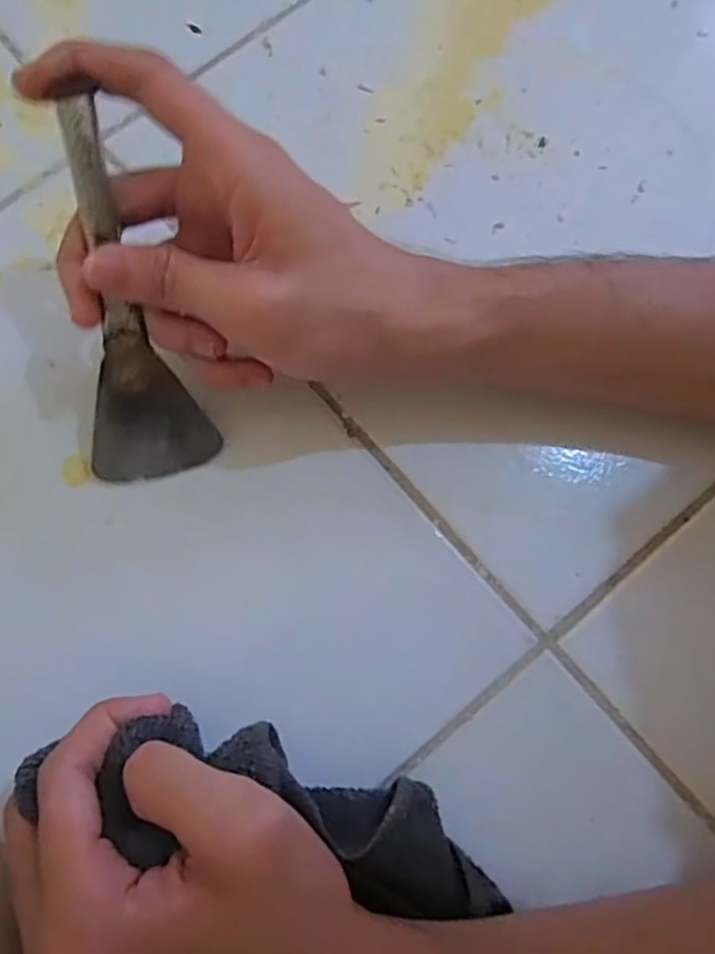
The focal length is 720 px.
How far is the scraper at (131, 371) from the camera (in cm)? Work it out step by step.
Endpoints: (58, 100), (194, 467)
Actual size ≈ 14.5 cm
Size in pixels = √((194 - 58)² + (467 - 100)²) = 391 px
Distance from the camera = focal length · actual size / size in pixels = 720 · 14.5 / 391 = 26.7 cm
